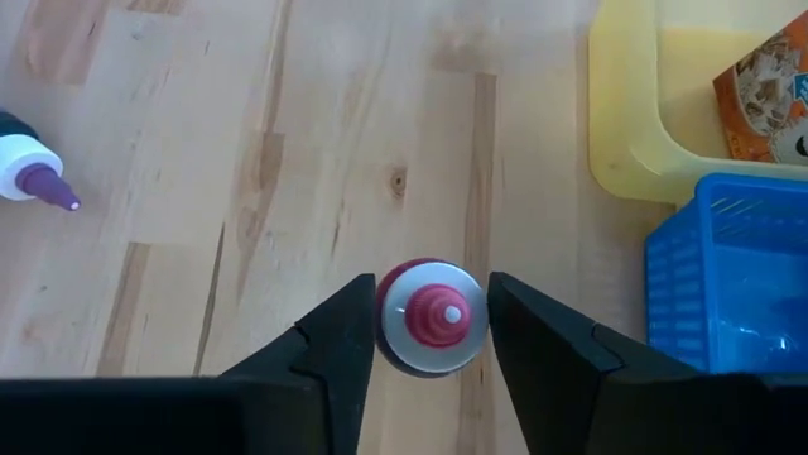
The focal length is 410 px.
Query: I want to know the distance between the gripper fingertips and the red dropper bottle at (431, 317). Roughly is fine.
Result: 0.01 metres
